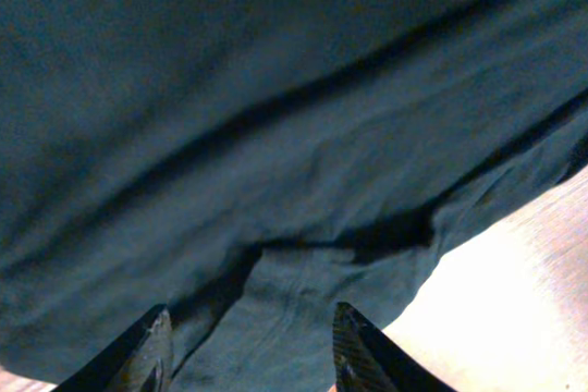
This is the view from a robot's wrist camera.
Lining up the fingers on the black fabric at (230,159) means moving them 0.4 inches to the left and 0.7 inches up.
